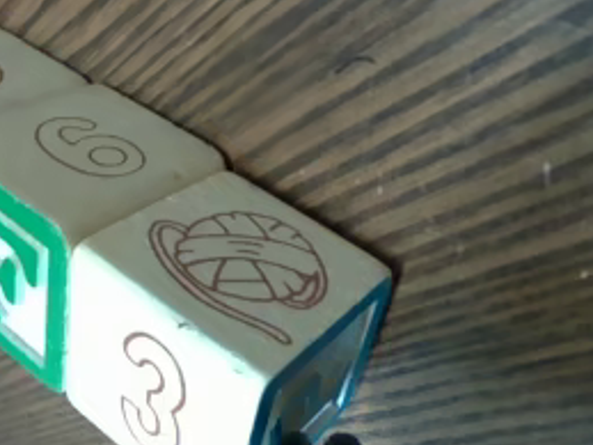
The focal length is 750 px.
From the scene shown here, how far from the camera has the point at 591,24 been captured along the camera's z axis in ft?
0.25

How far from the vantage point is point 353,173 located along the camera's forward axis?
0.10m

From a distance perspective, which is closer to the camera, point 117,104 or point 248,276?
point 248,276

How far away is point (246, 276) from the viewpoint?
95 mm

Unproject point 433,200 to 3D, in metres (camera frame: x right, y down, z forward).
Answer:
(0.018, -0.003, 0.096)

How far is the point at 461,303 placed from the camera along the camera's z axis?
10.0 centimetres

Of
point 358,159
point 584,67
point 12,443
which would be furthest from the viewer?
point 12,443

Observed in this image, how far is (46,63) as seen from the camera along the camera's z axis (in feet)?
0.41

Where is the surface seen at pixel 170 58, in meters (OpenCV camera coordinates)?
(-0.019, -0.025, 0.113)

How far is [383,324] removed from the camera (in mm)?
110

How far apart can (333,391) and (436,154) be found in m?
0.04

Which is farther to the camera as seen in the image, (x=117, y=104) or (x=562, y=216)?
(x=117, y=104)

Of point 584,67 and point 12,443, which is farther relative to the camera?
point 12,443

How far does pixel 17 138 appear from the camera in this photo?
0.11 m

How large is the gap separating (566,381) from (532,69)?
0.134 ft

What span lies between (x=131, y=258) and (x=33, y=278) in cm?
1.7

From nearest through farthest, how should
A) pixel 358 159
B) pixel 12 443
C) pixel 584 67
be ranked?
pixel 584 67
pixel 358 159
pixel 12 443

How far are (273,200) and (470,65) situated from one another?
0.04m

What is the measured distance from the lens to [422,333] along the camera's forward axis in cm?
10.6

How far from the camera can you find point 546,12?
7.9cm

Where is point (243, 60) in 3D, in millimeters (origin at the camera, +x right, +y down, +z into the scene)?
(-7, -23, 105)

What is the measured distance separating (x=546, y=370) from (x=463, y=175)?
2.8 cm
